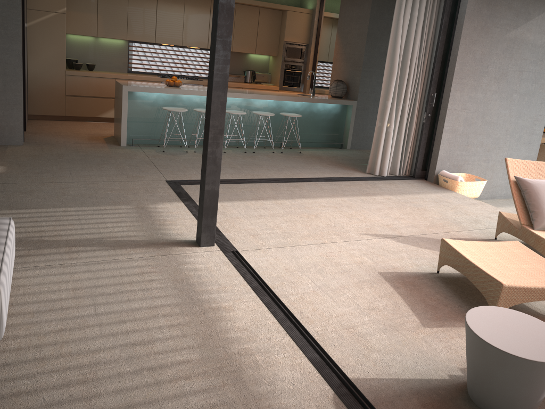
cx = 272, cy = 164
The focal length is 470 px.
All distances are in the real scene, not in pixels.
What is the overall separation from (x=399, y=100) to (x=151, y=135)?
149 inches

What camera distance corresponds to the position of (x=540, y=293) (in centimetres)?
313

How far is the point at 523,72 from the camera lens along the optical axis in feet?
23.4

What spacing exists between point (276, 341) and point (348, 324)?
0.54m

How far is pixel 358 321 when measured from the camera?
2.98m

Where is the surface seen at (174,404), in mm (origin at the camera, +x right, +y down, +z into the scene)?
(-437, 1070, 2103)

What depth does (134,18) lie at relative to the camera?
28.7 feet

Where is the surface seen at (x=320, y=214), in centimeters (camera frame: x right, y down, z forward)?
(50, 52, 495)

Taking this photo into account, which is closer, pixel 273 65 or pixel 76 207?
pixel 76 207

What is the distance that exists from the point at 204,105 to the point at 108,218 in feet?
12.1

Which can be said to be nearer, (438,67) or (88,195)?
(88,195)

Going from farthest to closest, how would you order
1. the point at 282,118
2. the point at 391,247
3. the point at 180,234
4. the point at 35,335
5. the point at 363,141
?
1. the point at 363,141
2. the point at 282,118
3. the point at 391,247
4. the point at 180,234
5. the point at 35,335

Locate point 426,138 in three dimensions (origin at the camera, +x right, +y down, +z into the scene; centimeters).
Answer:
(225, -39, 690)

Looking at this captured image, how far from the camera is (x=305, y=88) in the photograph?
10.3m

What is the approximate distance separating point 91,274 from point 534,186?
13.0 ft

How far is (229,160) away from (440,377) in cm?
477

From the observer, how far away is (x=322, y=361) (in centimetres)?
251

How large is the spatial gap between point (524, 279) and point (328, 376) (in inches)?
65.7

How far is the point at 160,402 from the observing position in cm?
210

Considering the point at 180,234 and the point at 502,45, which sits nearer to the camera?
the point at 180,234

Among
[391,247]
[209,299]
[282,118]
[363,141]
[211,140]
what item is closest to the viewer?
[209,299]

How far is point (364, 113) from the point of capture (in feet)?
28.6

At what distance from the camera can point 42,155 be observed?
6.00 m
